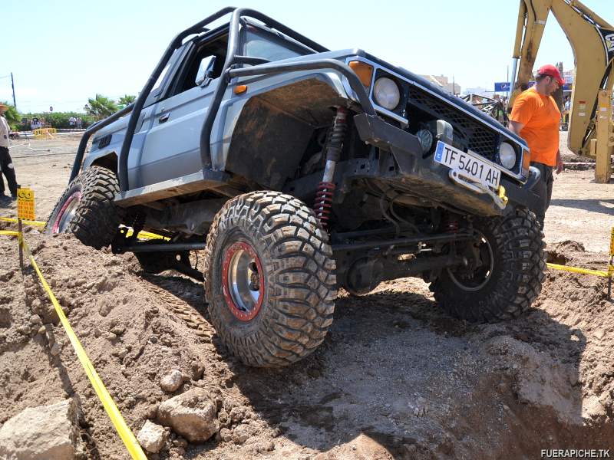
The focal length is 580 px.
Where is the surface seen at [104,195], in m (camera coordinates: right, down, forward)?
(-1.80, -0.31, 5.15)

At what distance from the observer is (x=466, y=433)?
3154 mm

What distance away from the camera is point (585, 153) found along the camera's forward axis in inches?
480

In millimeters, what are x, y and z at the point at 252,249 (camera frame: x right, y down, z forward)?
(-304, 110, 3258)

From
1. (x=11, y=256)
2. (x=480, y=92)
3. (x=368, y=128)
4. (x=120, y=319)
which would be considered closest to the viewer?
(x=368, y=128)

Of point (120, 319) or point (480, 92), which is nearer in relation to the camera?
point (120, 319)

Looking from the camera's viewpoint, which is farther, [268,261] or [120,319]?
[120,319]

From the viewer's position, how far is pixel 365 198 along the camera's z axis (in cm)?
384

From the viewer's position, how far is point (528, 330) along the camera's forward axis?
421 centimetres

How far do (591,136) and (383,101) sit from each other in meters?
10.6

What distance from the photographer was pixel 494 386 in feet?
11.9

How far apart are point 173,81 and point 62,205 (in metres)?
1.66

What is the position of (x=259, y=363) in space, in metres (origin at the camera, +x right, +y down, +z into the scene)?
(-0.26, 0.74, 3.22)

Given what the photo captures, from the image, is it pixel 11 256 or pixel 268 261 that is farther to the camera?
pixel 11 256

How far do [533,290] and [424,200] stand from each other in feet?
3.69

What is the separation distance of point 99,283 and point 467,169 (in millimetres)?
2652

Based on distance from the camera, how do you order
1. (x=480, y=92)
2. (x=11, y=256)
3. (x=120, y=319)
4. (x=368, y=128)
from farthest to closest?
(x=480, y=92)
(x=11, y=256)
(x=120, y=319)
(x=368, y=128)

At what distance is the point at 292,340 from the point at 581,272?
9.85 feet

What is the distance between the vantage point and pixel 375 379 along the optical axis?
139 inches

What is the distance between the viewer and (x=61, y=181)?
1306cm

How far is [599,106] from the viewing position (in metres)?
11.3

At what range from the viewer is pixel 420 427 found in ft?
9.73

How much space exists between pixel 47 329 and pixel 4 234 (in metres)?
1.50
